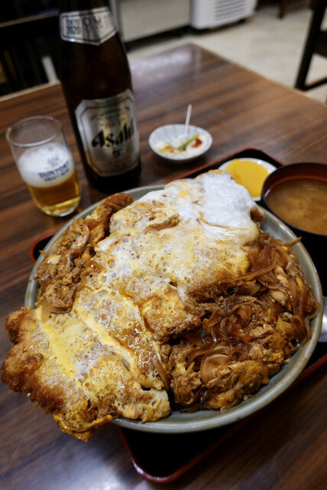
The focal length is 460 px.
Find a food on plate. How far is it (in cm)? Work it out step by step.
Pixel: (183, 145)
Endpoints: (157, 148), (206, 142)
Size in the image = √((206 - 157)² + (148 - 142)²) = 49 px
Physical size ≈ 6.6 cm
Distance = focal length · physical size / size in the image = 460 · 6.6 / 49 = 62.0 cm
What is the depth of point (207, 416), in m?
0.334
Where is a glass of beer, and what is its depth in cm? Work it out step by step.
Pixel: (45, 164)
Endpoints: (27, 117), (66, 214)
Size in the image = √((66 - 27)² + (214 - 117)²) = 105 px
Physical size ≈ 11.4 cm
Distance = focal length · physical size / size in the image = 460 · 11.4 / 105 = 49.9 cm
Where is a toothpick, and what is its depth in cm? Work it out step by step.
Pixel: (187, 122)
Endpoints: (184, 141), (190, 104)
Size in the image = √((190 - 184)² + (141 - 104)²) = 37 px
Physical size ≈ 5.0 cm
Distance = focal length · physical size / size in the image = 460 · 5.0 / 37 = 62.2 cm
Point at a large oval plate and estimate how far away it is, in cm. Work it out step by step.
Pixel: (263, 392)
Endpoints: (25, 298), (305, 362)
Size in the image = √((305 - 25)² + (362 - 298)²) = 287 px
Physical size ≈ 21.1 cm
Distance = focal length · physical size / size in the image = 460 · 21.1 / 287 = 33.8 cm
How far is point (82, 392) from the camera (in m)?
0.330
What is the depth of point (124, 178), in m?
0.542
